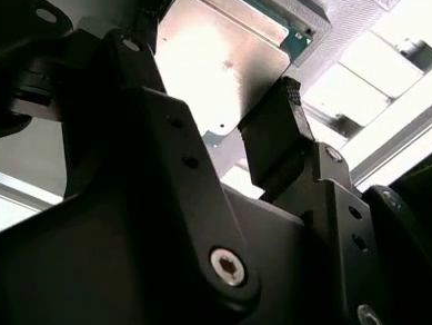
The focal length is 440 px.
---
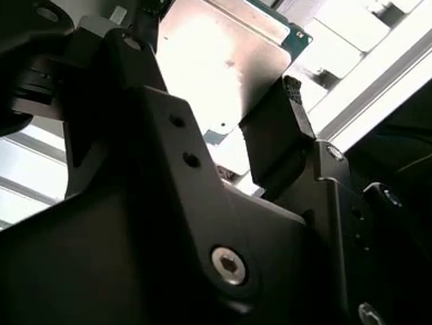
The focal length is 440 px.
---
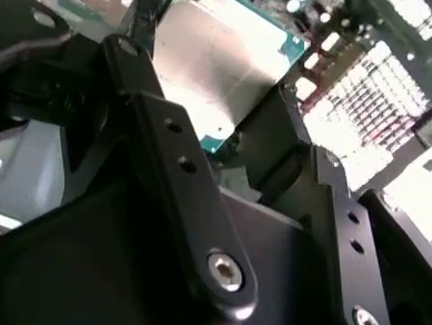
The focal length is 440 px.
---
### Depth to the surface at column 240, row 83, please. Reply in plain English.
Roughly 15.6 centimetres.

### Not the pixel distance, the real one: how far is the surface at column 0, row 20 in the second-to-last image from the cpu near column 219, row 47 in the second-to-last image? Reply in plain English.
My estimate is 7.4 centimetres.

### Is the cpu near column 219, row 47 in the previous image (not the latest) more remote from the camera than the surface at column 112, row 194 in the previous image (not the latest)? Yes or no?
yes

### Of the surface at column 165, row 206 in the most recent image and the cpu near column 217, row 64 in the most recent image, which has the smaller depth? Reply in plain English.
That would be the surface at column 165, row 206 in the most recent image.

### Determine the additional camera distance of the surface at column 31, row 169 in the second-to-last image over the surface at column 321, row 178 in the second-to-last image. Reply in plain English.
That's about 12.7 centimetres.

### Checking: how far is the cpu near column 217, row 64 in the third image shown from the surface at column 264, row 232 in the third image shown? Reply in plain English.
Looks like 7.4 centimetres.

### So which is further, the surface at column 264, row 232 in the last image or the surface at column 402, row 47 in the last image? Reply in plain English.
It would be the surface at column 402, row 47 in the last image.

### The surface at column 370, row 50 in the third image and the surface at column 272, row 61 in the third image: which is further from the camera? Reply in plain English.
The surface at column 370, row 50 in the third image.

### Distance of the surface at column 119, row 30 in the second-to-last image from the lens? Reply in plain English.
The surface at column 119, row 30 in the second-to-last image sits about 11.6 centimetres away.

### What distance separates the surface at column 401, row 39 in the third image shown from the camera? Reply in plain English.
Around 25.6 centimetres.

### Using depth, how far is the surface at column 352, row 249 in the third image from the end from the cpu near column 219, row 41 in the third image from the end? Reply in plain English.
It's about 8.2 centimetres.

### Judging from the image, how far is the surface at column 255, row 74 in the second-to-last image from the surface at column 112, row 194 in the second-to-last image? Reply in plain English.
9.2 centimetres

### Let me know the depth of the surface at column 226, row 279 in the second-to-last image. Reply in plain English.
The camera is 6.7 centimetres from the surface at column 226, row 279 in the second-to-last image.

